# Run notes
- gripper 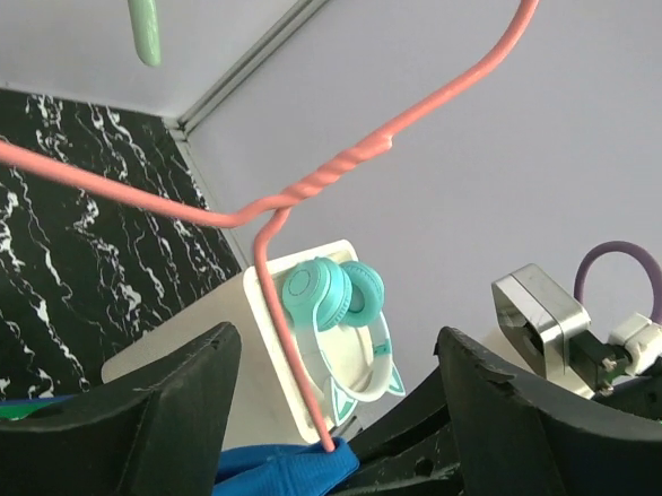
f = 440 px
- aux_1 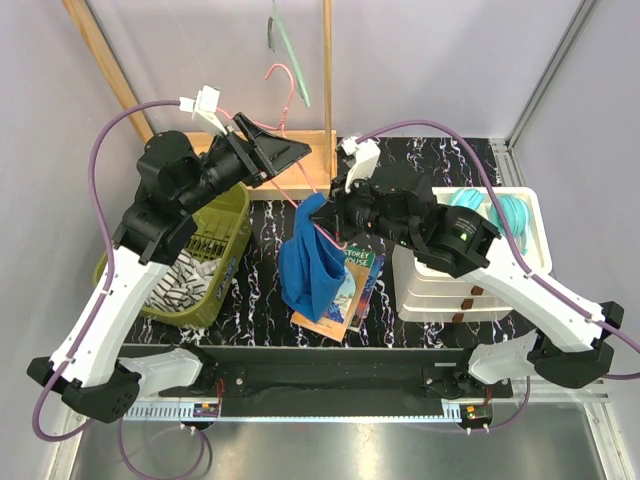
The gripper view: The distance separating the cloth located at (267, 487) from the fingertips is 3.8 inches.
